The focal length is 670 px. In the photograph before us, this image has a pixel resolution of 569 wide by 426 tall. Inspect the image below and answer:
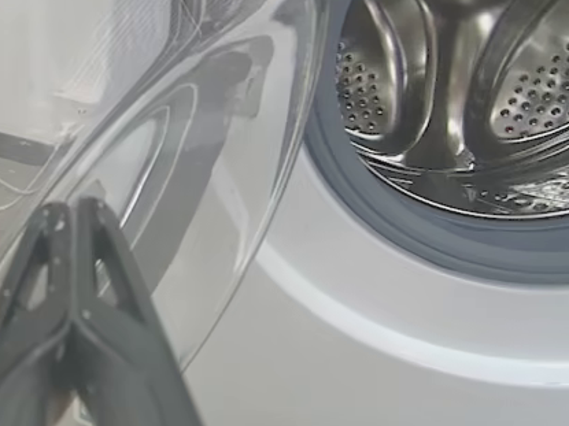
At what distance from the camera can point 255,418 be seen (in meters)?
0.637

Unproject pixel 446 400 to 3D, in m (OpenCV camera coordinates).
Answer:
(0.124, 0.151, 0.606)

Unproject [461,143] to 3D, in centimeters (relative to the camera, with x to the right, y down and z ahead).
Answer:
(21.4, -9.0, 93.8)

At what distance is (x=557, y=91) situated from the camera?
87.4 centimetres

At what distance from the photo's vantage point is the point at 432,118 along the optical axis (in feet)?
3.022

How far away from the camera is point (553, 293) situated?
0.575 m

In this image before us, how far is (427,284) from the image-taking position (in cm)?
57.8

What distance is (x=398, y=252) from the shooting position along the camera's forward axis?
56.9 centimetres

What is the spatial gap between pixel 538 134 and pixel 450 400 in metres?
0.417

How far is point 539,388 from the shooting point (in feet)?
1.947

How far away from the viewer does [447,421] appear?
2.028ft

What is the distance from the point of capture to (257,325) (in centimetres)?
58.6

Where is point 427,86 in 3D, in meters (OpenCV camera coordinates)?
(0.167, -0.156, 0.894)
